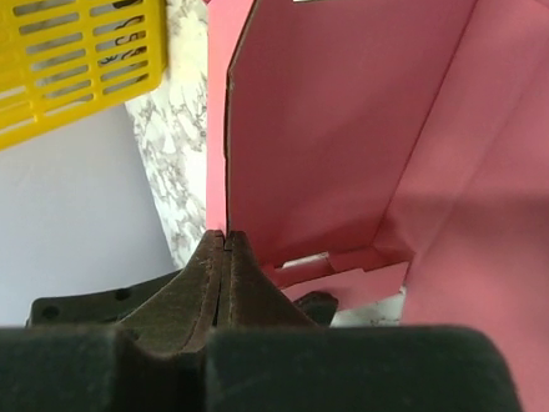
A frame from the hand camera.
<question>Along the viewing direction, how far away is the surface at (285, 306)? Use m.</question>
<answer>It's 0.090 m away.</answer>
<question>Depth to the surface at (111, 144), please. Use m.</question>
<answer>It's 0.701 m away.</answer>
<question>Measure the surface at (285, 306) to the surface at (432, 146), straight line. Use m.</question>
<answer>About 0.100 m, straight-line.</answer>
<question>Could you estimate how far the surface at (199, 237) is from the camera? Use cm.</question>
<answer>About 52.2 cm.</answer>
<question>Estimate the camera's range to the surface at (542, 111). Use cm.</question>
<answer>Somewhere near 12.5 cm.</answer>
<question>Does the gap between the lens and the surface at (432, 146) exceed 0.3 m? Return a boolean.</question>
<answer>false</answer>
